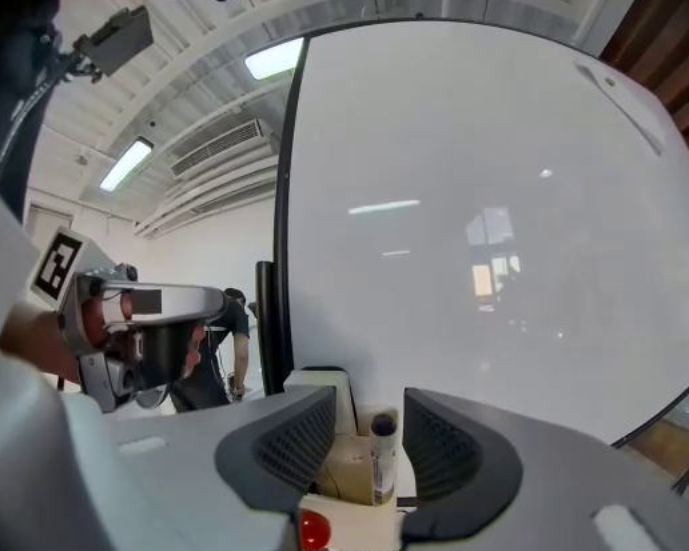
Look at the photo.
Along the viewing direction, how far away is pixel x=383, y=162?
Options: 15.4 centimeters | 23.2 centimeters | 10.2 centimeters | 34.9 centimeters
23.2 centimeters
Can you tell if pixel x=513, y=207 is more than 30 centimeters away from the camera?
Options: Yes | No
No
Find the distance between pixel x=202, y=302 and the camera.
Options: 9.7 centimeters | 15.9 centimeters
15.9 centimeters
